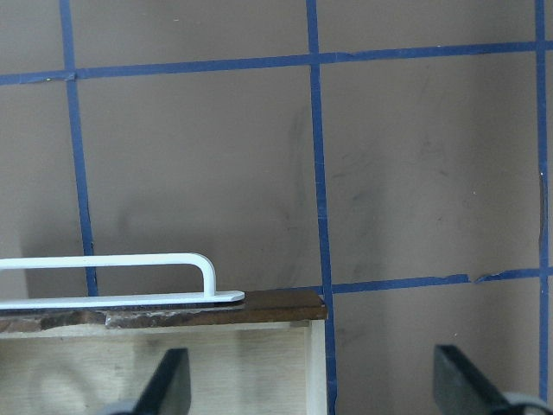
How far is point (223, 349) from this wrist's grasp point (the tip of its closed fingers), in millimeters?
178

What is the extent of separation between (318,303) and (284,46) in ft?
0.875

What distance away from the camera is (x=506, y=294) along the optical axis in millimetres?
436

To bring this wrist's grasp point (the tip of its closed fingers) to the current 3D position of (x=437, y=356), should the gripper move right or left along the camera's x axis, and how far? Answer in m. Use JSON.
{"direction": "right", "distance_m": 0.045}

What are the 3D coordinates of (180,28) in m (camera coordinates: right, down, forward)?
(-0.101, -0.176, 0.399)

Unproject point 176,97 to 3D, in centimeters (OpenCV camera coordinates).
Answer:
(-10.6, -10.9, 40.4)

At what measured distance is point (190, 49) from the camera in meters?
0.401

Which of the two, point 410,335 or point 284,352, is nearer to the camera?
point 284,352

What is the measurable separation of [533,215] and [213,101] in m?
0.361

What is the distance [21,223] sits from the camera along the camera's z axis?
0.407 m

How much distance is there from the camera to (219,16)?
1.310ft

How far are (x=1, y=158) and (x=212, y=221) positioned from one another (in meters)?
0.221

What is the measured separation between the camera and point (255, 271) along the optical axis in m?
0.422

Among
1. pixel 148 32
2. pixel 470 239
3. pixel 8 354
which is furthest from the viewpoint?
pixel 470 239

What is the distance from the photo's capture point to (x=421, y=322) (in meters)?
0.435

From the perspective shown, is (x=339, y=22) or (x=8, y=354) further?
(x=339, y=22)

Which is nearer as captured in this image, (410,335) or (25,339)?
(25,339)

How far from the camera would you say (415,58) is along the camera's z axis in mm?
411

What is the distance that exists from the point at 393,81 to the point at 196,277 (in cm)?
28.9

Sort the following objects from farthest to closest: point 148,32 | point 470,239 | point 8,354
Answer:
point 470,239 → point 148,32 → point 8,354

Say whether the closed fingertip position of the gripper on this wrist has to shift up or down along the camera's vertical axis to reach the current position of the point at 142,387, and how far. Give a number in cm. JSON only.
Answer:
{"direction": "down", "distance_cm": 8.4}

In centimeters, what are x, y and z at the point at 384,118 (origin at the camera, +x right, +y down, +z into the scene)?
(10.7, -9.0, 41.5)

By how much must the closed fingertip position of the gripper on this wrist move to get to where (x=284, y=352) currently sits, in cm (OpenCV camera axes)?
(-0.8, 5.8, 16.1)

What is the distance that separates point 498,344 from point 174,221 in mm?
378

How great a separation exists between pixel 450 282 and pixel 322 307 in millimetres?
237

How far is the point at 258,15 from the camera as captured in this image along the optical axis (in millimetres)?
401

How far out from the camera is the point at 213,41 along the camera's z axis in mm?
401
